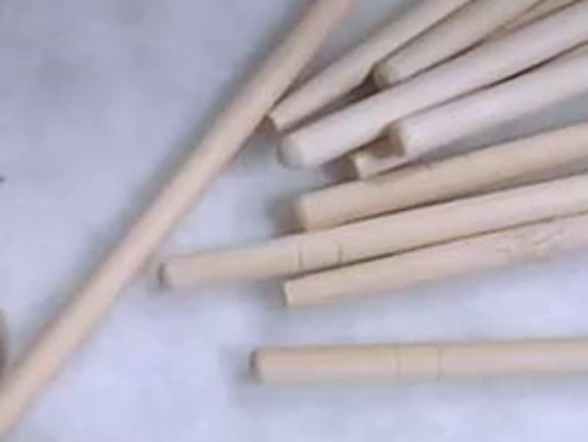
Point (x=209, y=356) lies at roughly fourteen centimetres from the camera.
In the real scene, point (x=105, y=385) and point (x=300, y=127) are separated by five centimetres, point to point.
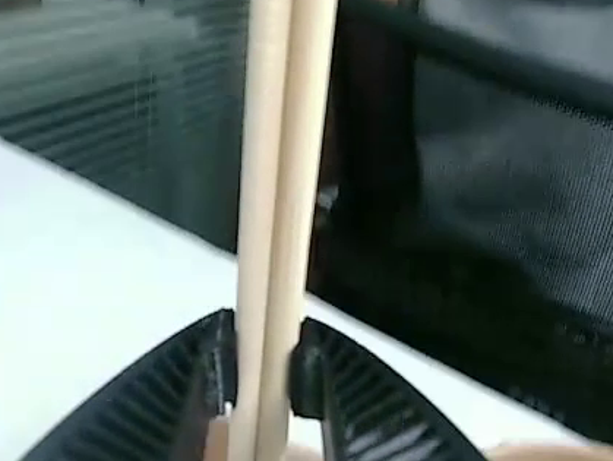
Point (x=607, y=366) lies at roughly sixty-three centimetres from the camera.
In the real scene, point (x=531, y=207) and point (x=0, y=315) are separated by forty-four centimetres, point to point.
